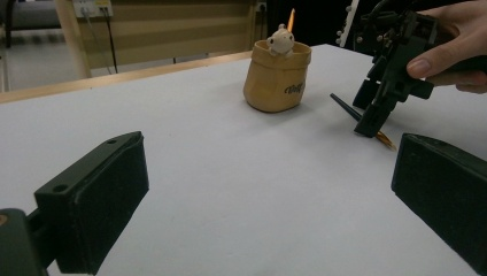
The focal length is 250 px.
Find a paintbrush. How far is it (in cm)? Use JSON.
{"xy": [380, 136], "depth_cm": 28.8}
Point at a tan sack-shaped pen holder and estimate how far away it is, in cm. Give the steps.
Position in the image: (275, 85)
Edge pixels: (269, 112), (280, 55)
Size in pixels = sqrt((280 - 269)**2 + (112 - 55)**2) = 58 px
Real size ~ 7.2 cm
Depth = focal length * real size / size in pixels = 250 * 7.2 / 58 = 31.0 cm
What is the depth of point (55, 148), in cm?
24.0
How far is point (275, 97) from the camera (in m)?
0.314
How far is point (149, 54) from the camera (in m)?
1.564
